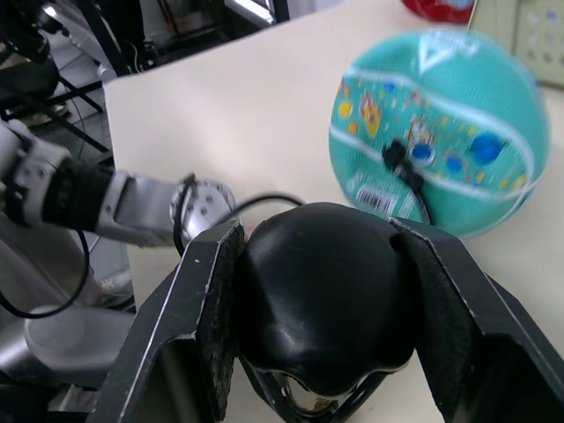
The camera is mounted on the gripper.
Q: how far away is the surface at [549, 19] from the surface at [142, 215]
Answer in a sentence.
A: The distance of the surface at [142, 215] from the surface at [549, 19] is about 18.7 inches.
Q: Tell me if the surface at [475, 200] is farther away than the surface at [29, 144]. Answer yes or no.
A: No
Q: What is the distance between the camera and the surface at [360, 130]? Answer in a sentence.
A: The photo places the surface at [360, 130] at a depth of 10.5 inches.
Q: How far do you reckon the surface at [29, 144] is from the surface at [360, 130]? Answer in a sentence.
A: The distance of the surface at [29, 144] from the surface at [360, 130] is about 10.1 inches.
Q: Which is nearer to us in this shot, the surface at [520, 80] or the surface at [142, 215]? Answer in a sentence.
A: Of the surface at [142, 215] and the surface at [520, 80], the one nearer the lens is the surface at [520, 80].
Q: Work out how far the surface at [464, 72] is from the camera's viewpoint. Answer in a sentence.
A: As far as I can tell, the surface at [464, 72] is 8.6 inches from the camera.
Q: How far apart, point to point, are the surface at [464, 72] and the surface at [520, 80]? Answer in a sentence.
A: In the real scene, the surface at [464, 72] and the surface at [520, 80] are separated by 1.3 inches, point to point.
